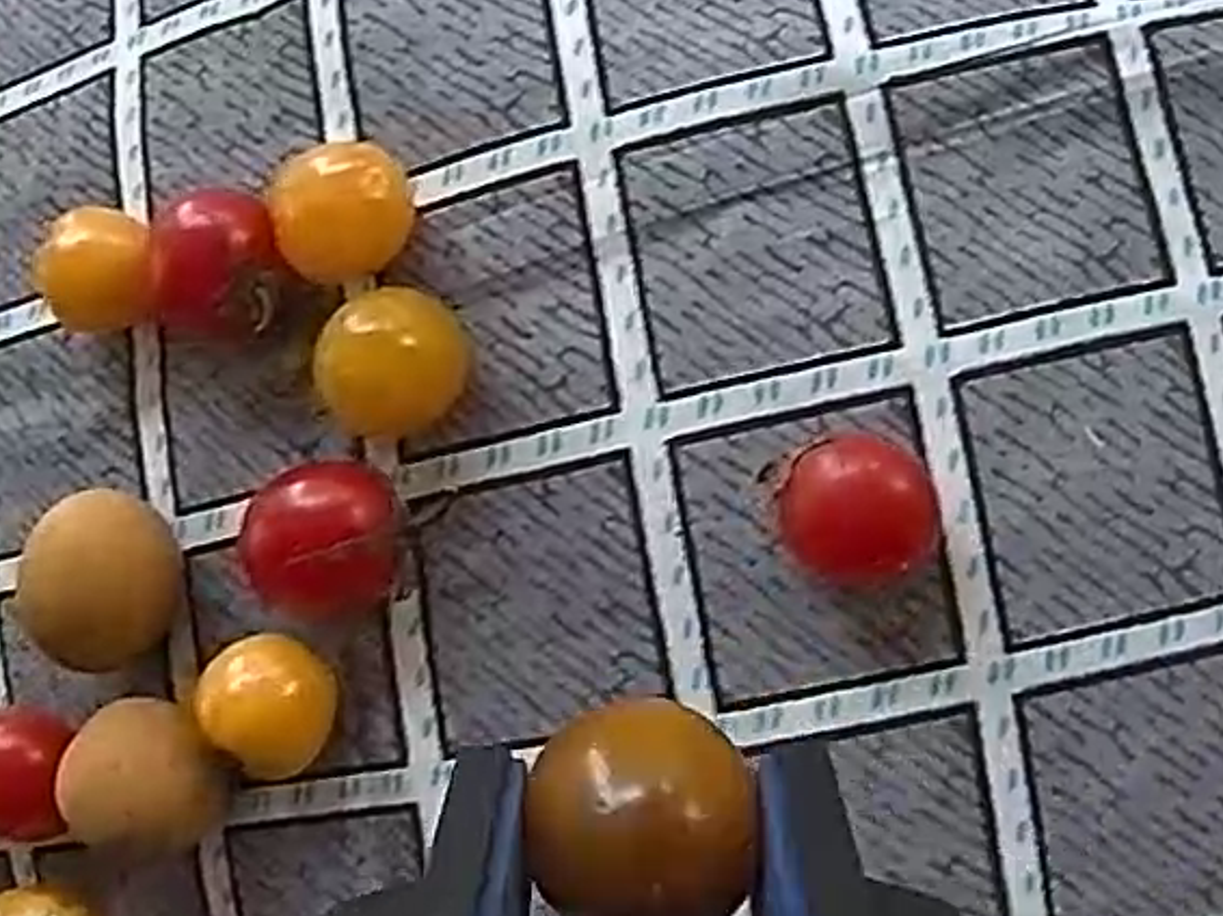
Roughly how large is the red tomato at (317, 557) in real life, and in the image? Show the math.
Real size: about 2.1 cm
Opposite edges: (317, 463), (317, 618)
Size in the image = 618 - 463 = 155 px
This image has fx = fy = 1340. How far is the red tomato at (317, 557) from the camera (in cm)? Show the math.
Distance = focal length * real size / size in the image = 1340 * 2.1 / 155 = 18.2 cm
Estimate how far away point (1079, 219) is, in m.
0.171
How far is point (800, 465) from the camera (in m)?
0.162
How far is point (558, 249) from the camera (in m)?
0.186
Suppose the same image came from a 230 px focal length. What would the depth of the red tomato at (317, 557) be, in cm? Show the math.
Distance = focal length * real size / size in the image = 230 * 2.1 / 155 = 3.1 cm
